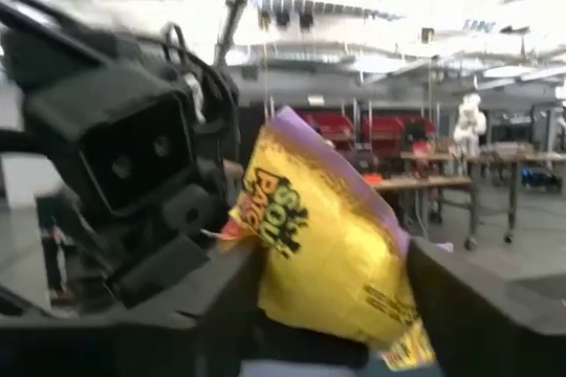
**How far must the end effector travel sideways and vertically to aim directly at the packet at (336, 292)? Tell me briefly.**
Approximately 0.2 centimetres left and 0.4 centimetres down.

